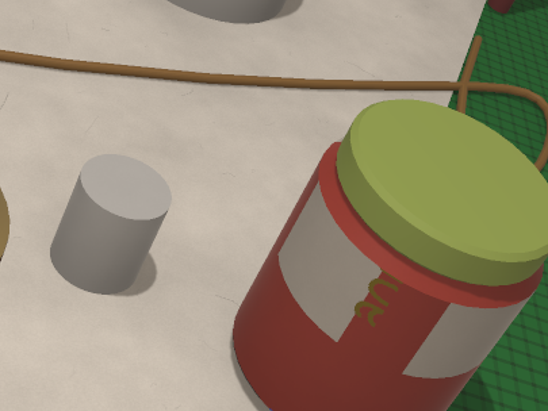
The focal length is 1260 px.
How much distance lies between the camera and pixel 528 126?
0.690 metres

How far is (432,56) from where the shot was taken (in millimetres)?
703

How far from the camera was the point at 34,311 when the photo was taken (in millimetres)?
445

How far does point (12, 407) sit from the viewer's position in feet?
1.346

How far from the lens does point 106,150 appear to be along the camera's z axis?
1.728 ft

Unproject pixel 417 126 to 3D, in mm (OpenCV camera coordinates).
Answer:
(49, -27, 430)

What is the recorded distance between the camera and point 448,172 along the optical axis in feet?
1.366

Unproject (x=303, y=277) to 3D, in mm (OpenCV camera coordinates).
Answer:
(10, 24, 421)

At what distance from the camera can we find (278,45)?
2.116ft

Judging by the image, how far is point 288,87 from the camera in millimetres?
617

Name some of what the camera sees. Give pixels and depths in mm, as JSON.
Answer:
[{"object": "cylinder", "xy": [110, 223], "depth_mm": 442}, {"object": "jar", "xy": [394, 276], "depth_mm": 397}]

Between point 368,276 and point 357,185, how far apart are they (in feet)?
0.095
